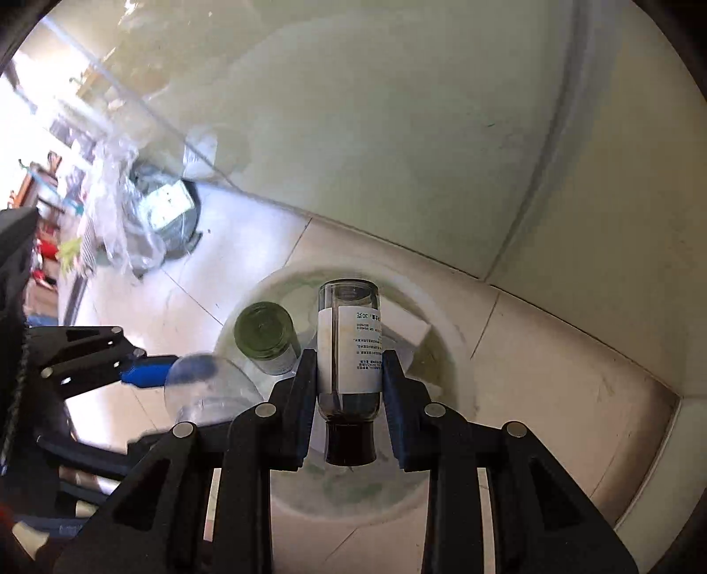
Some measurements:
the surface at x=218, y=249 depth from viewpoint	39.4 centimeters
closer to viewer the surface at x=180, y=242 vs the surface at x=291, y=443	the surface at x=291, y=443
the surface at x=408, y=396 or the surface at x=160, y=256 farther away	the surface at x=160, y=256
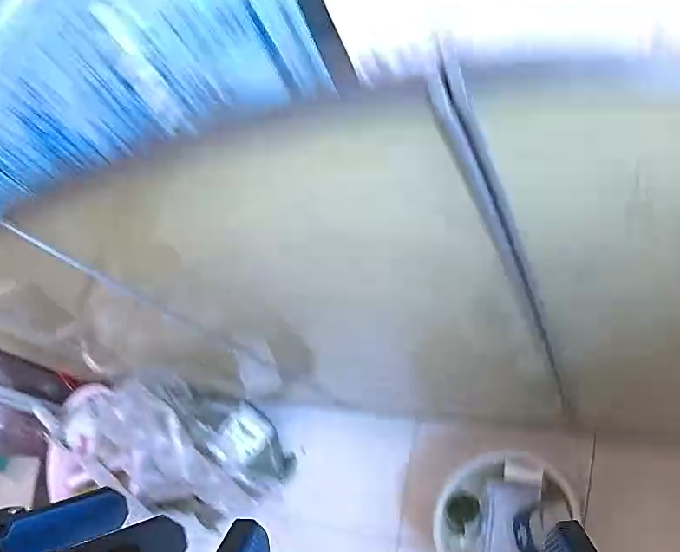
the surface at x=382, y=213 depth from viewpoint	21.1 centimeters
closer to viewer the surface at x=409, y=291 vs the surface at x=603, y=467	the surface at x=409, y=291
